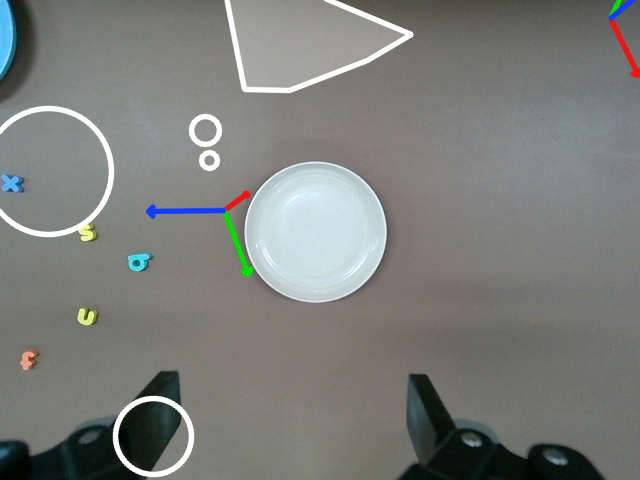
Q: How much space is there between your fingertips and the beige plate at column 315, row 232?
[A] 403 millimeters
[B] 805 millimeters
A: A
